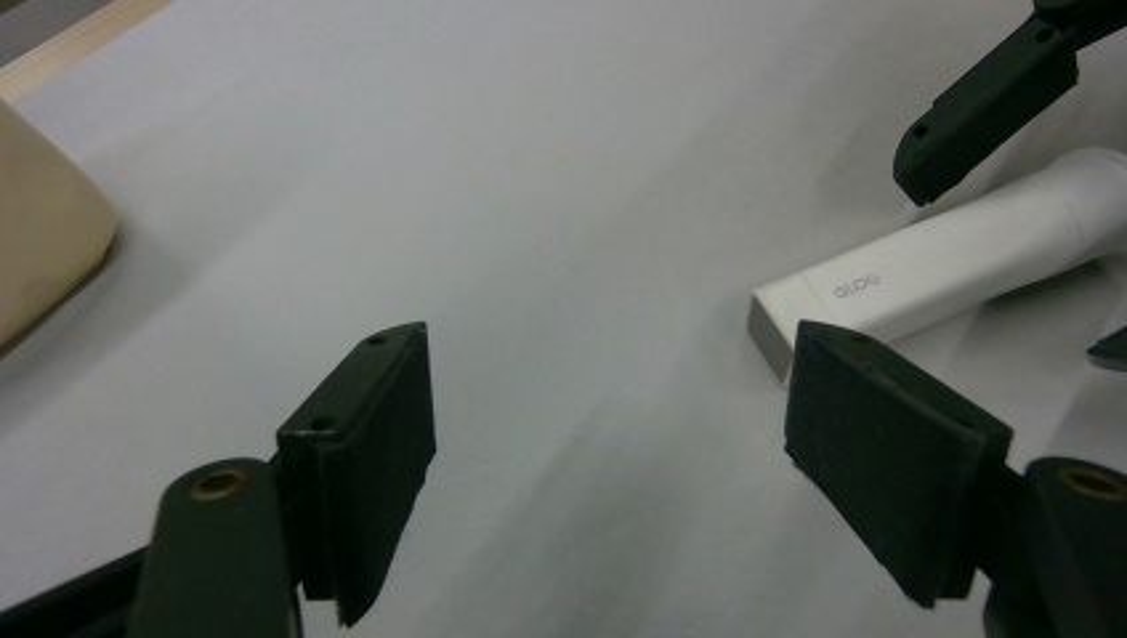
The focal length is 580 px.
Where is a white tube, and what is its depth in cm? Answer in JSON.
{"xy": [1045, 221], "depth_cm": 12.9}
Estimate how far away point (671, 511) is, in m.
0.131
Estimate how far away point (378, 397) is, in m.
0.074
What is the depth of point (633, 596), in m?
0.123
